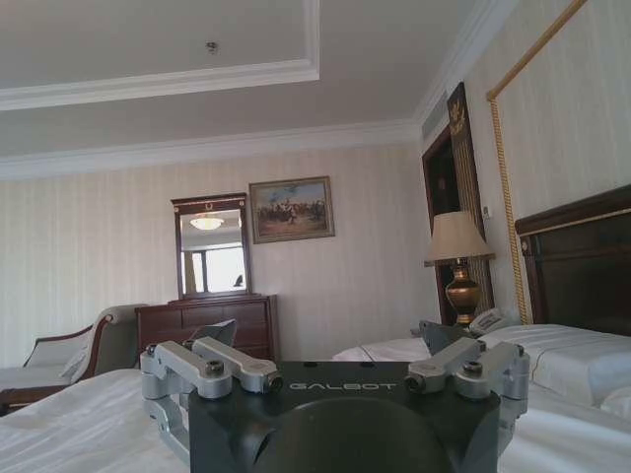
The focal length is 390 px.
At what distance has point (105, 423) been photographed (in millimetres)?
1023

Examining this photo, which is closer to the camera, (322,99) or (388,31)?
(388,31)

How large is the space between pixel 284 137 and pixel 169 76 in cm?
124.3

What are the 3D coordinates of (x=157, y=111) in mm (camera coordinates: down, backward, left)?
(-1026, -3093, 1241)

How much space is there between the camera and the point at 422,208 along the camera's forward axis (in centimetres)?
364.5

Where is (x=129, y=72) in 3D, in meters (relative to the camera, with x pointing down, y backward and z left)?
(-1.176, -2.699, 1.281)

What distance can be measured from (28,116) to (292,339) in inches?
110.29

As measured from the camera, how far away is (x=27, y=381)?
2939 millimetres

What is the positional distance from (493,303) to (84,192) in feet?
12.077

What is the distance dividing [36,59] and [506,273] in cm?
318.9

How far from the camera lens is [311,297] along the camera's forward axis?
11.732 ft

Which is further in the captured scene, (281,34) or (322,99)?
(322,99)

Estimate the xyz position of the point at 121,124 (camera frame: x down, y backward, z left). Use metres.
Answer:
(-0.971, -3.250, 1.607)

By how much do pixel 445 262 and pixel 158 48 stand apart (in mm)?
2262

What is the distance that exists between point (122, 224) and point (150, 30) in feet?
6.427

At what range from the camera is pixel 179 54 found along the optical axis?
256.5cm

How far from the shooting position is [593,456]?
470mm

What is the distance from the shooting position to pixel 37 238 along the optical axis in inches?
144.25

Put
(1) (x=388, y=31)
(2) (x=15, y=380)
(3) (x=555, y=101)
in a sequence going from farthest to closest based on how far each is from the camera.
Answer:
1. (2) (x=15, y=380)
2. (1) (x=388, y=31)
3. (3) (x=555, y=101)

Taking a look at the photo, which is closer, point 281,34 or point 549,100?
point 549,100

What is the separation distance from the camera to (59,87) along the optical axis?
109.15 inches

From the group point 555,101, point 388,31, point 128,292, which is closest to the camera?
point 555,101

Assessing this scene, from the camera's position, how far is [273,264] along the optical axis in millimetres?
3616
